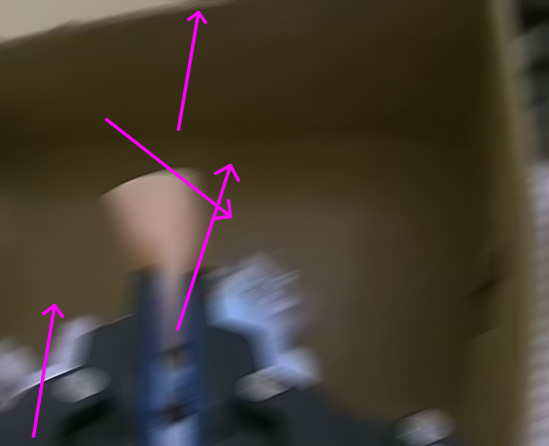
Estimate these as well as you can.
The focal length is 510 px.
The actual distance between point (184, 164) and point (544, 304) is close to 19.3 centimeters.
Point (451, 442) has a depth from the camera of 7.3 centimeters.
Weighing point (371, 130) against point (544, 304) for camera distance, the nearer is point (544, 304).
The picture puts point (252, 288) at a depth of 22.7 centimeters.
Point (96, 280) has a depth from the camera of 26.2 centimeters.
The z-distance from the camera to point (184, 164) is 26.7 centimeters.
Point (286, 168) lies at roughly 25.2 centimeters from the camera.
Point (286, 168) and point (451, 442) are 19.0 centimeters apart.
